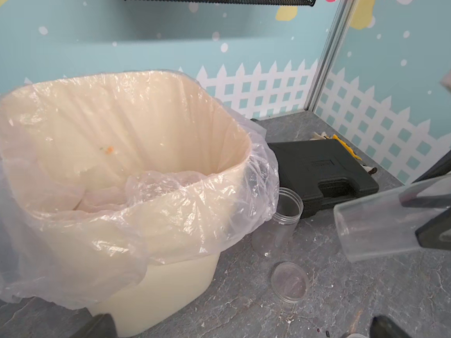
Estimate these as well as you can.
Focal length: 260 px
**What is the current distance between the fingertips and the cream bin at (x=169, y=292)?
A: 254 millimeters
B: 1210 millimeters
C: 117 millimeters
D: 555 millimeters**
A: 254 millimeters

**Sideways adjustment for the open jar at (x=280, y=224)?
A: left 64 millimeters
B: right 64 millimeters**
B: right 64 millimeters

**What is the projected distance from the fingertips to the open jar at (x=280, y=224) along the approach direction?
A: 410 millimeters
B: 197 millimeters
C: 284 millimeters
D: 137 millimeters**
C: 284 millimeters

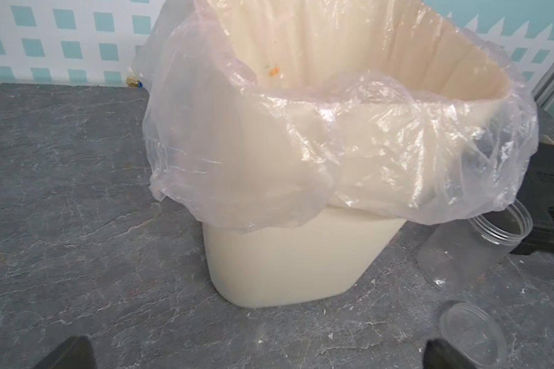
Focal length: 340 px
**What is the current distance between the fingertips and the cream bin at (x=289, y=261)?
A: 299 millimeters
B: 197 millimeters**
B: 197 millimeters

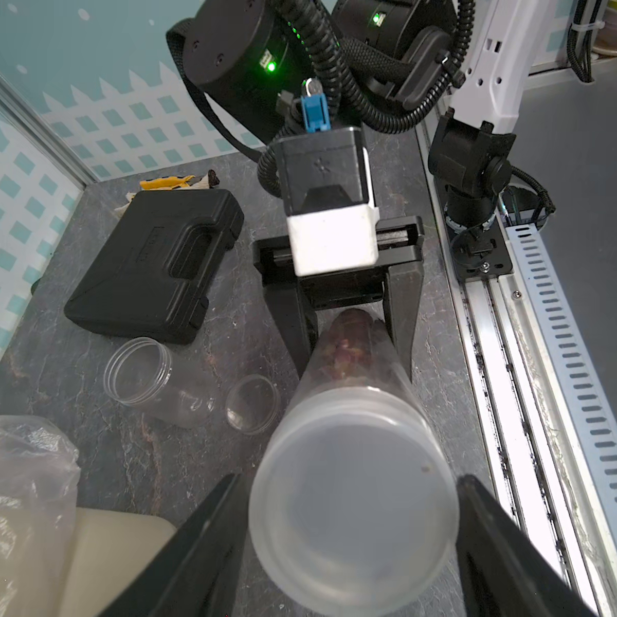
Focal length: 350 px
**What is the current distance between the fingertips and the cap at (x=354, y=512)?**
9 millimeters

